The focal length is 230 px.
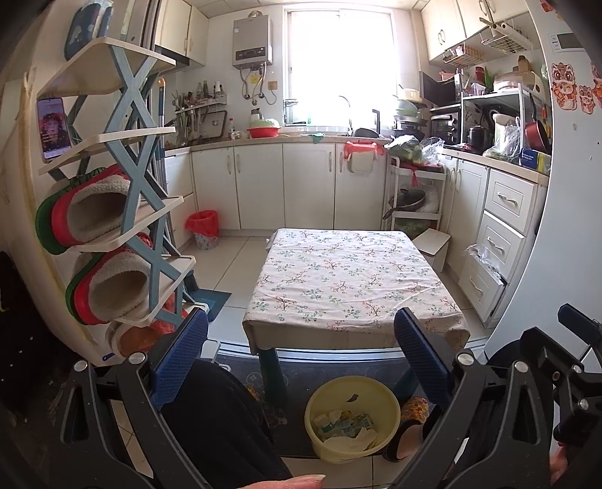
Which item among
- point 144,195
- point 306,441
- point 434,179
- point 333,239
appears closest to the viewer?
point 144,195

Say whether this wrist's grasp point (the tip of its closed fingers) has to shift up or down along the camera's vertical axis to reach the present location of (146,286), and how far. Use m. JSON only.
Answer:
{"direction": "down", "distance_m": 0.050}

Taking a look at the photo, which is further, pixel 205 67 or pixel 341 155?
pixel 205 67

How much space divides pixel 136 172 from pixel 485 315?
133.1cm

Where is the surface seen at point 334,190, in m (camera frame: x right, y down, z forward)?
(0.255, -0.388, 1.626)

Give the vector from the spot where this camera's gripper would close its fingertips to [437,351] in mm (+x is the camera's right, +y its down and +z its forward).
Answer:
(52, 6, -61)

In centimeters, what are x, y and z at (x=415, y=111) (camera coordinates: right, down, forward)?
(91.8, -104.5, 143.6)

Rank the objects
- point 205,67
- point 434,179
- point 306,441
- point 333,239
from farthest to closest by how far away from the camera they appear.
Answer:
1. point 205,67
2. point 434,179
3. point 333,239
4. point 306,441

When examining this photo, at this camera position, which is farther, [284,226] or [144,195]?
[284,226]

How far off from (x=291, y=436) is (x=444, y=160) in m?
1.680

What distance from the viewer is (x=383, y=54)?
4.981 ft

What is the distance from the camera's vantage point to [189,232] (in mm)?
1682

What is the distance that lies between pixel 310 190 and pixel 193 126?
1.298m

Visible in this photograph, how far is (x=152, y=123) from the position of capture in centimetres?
32.5

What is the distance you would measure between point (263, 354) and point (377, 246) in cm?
50.2

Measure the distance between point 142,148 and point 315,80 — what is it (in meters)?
2.043

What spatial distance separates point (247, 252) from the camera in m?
1.636

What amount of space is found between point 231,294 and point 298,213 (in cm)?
81.8

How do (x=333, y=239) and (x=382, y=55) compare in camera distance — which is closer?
(x=333, y=239)

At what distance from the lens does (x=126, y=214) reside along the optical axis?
11.66 inches

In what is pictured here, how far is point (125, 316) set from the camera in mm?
343

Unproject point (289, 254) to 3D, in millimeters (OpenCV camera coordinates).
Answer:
(-31, 31, 720)

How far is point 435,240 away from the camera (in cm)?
118.0

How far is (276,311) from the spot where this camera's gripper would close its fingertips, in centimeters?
37.2

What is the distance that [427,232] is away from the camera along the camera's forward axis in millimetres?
1281

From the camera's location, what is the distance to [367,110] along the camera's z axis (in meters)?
1.755

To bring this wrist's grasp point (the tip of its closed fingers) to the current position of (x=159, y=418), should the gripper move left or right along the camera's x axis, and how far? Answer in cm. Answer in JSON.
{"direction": "left", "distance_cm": 3.7}
